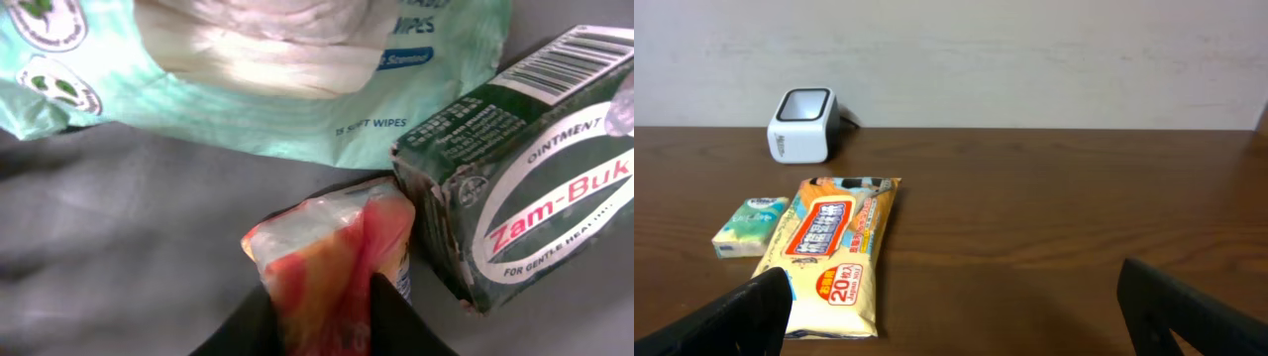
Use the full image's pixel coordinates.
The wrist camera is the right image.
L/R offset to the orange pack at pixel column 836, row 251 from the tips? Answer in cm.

Approximately 9.9 centimetres to the left.

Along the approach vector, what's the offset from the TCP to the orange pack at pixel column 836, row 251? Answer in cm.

About 15.6 centimetres, forward only.

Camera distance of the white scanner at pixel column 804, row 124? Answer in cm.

I'd say 47.4 centimetres.

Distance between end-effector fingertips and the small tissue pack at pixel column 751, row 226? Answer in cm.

Roughly 30.7 centimetres.

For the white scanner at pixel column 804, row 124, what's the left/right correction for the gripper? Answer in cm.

Looks like 21.6 centimetres to the left.

